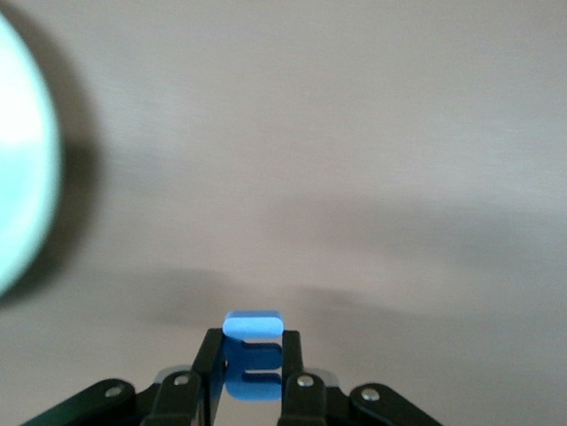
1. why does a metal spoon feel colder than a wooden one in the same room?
Metal conducts heat away from your hand faster than wood does.
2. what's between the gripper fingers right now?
A blue piece with slots in it is between the two black fingers.
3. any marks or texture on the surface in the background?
faint darker smudgy patches
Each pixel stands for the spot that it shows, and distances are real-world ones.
4. Between pixel column 17, row 367 and pixel column 236, row 135, how far is it?
approximately 20.3 cm
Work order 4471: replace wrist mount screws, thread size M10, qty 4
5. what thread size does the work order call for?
The work order calls for M10.
6. farther from camera: the spot at column 251, row 325 than pixel column 236, row 135? True or false?
false
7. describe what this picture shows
A black gripper with a blue slotted piece between its fingers is over a plain grey surface, with part of a rounded pale teal object at the left edge.
